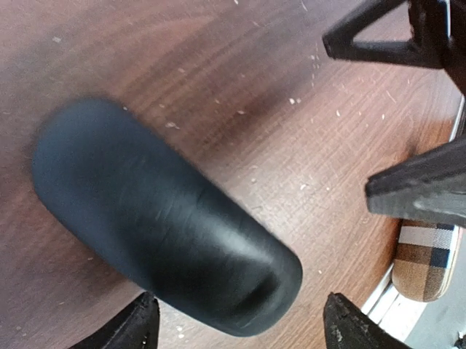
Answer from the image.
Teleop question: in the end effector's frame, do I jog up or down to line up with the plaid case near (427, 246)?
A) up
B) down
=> B)
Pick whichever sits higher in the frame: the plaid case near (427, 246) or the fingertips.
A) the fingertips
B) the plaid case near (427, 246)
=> B)
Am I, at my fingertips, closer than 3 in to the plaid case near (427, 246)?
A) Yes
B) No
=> B)
